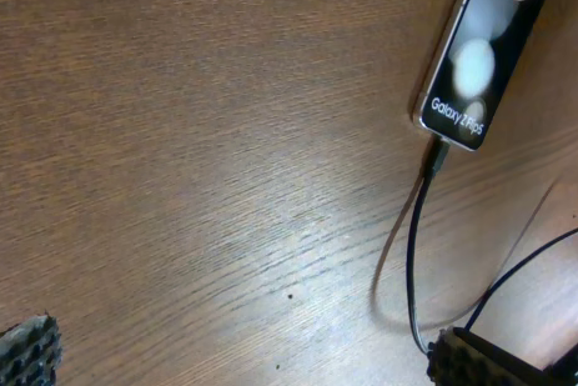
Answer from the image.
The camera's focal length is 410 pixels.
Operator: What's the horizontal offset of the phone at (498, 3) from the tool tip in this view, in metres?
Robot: 0.144 metres right.
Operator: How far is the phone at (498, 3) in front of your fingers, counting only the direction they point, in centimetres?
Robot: About 19.3 centimetres, forward only.
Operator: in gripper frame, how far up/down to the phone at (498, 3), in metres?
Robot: Go 0.073 metres up.
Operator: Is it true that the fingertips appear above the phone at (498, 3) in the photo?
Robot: No.
